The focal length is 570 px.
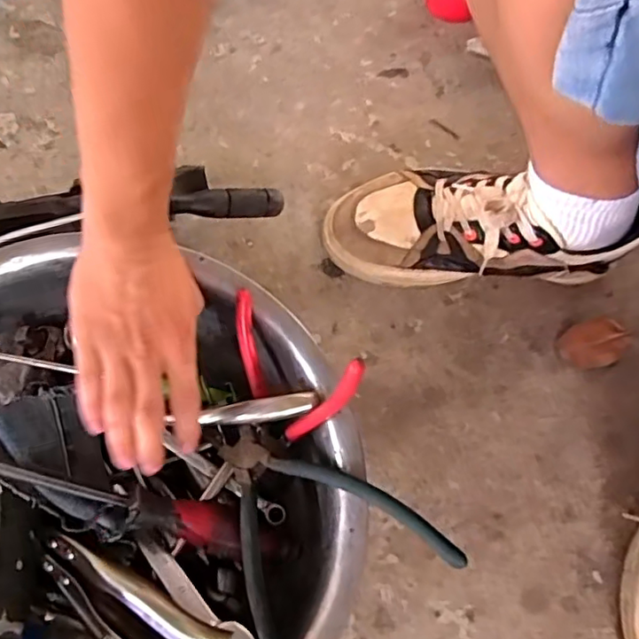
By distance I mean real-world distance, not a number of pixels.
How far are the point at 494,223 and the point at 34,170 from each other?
16.77 inches

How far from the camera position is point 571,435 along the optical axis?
0.53 m

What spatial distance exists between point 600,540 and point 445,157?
37.8cm

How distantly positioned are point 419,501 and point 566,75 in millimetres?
347

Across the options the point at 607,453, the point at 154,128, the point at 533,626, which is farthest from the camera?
the point at 607,453

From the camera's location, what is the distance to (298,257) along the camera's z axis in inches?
21.81

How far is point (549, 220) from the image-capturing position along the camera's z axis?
1.543ft

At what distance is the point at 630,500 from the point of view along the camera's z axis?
525 mm

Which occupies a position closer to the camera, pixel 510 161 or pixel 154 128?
pixel 154 128

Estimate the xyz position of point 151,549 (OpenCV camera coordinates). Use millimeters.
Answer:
(-121, 164, 392)

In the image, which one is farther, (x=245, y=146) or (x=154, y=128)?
(x=245, y=146)

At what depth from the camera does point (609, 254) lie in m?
0.51

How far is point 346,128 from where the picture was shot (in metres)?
0.61

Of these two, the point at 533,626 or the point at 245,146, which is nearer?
the point at 533,626

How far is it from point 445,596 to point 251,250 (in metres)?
0.34

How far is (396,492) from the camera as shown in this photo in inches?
19.39

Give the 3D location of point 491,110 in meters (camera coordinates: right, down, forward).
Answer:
(0.177, -0.222, 0.647)

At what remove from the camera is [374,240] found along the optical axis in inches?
20.57

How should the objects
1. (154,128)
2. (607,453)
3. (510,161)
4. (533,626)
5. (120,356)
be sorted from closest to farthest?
(154,128) → (120,356) → (533,626) → (607,453) → (510,161)

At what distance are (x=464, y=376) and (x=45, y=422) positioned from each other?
0.36m

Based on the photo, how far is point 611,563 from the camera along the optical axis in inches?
19.75

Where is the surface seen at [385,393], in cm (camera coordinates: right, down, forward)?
(5.6, 6.7, 52.6)

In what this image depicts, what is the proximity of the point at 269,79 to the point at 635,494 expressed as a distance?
1.736ft
